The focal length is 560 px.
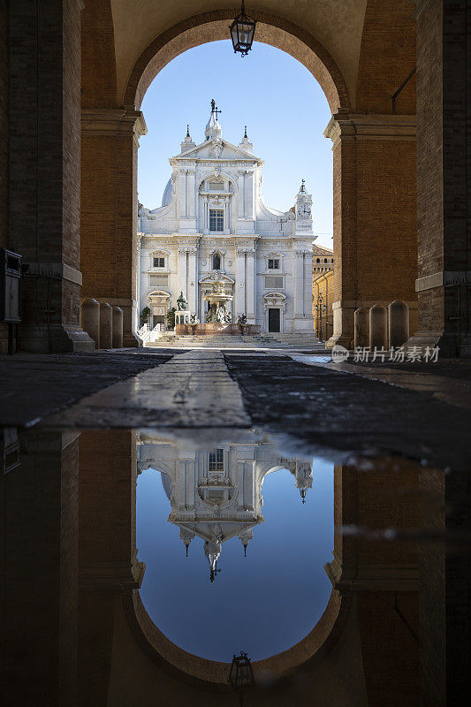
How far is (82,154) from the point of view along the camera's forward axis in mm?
13094

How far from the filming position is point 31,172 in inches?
313

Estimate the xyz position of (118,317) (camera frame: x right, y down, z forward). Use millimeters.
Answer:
(-2565, -787, 12273)

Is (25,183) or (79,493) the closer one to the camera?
(79,493)

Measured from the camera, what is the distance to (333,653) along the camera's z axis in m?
0.64

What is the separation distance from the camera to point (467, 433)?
1.61 meters

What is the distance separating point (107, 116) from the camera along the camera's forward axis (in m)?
12.9

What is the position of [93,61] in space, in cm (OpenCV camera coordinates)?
(-328, -672, 1285)

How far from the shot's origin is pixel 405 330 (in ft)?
32.9

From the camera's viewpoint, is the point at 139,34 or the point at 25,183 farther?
the point at 139,34

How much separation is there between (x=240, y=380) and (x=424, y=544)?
317cm

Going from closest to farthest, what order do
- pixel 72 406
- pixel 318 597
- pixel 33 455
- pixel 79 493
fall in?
pixel 318 597
pixel 79 493
pixel 33 455
pixel 72 406

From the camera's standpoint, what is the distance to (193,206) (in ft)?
141

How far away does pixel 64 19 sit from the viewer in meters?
8.05

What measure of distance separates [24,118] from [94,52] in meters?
5.99

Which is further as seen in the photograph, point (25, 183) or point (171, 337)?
point (171, 337)

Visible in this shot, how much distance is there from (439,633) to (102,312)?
11.0 m

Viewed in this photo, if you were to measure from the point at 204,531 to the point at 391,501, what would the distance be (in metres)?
0.33

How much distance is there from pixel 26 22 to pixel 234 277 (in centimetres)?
3521

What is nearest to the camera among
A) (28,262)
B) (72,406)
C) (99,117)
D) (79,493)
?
(79,493)

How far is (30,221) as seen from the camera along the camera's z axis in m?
7.94

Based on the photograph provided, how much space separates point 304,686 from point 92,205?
1360cm

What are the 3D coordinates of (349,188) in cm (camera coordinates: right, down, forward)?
(268, -387, 1312)
